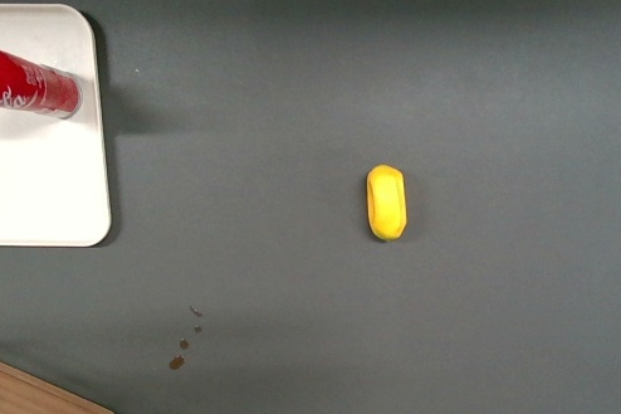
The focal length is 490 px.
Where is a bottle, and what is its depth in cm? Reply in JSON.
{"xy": [11, 79], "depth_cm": 44.7}
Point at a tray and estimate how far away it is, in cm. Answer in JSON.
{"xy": [16, 184], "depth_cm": 57.2}
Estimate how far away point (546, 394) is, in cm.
62.0
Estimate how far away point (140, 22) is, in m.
0.54
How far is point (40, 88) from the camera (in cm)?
48.2
